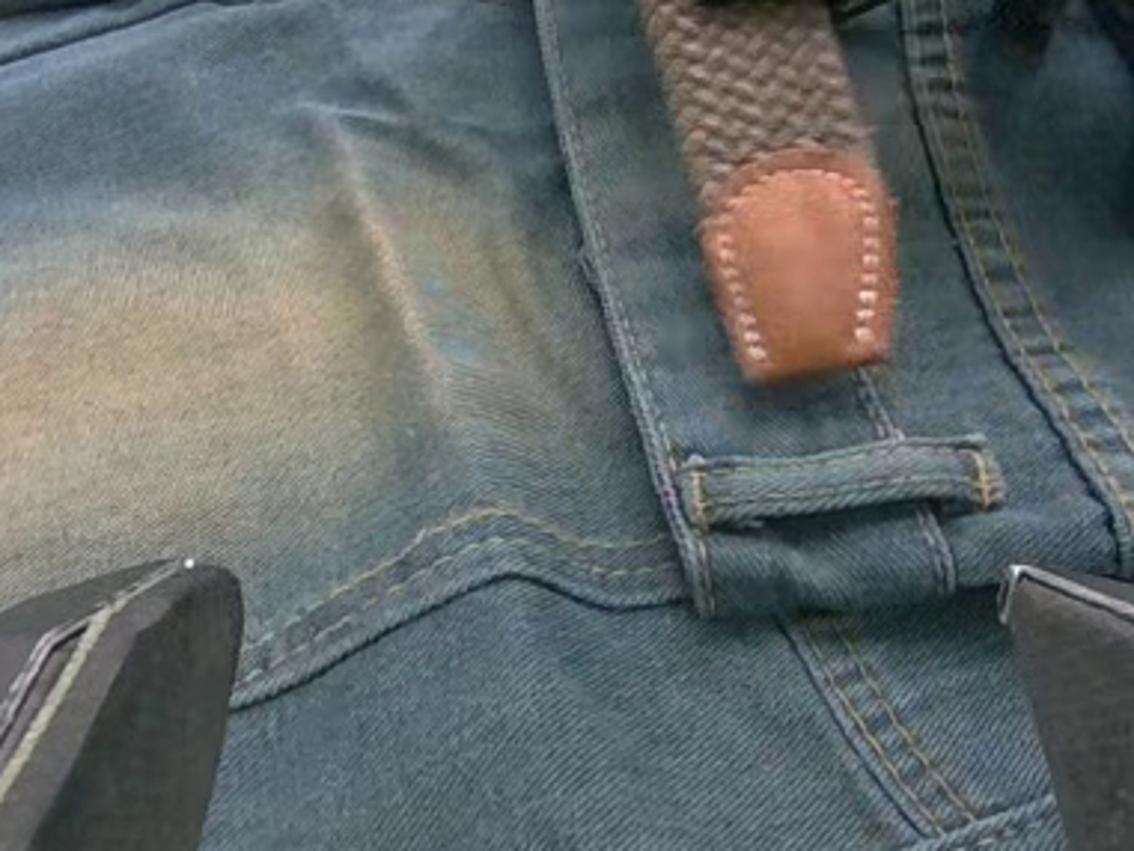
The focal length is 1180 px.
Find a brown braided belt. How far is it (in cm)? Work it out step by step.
Position in the image: (796, 209)
Endpoints: (674, 114), (841, 52)
Size in the image = sqrt((841 - 674)^2 + (114 - 52)^2) = 178 px
Actual size ≈ 3.0 cm
Distance = focal length * actual size / size in the image = 1180 * 3.0 / 178 = 19.9 cm
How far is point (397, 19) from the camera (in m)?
0.272
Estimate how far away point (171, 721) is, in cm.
8.0
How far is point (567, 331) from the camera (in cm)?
22.4
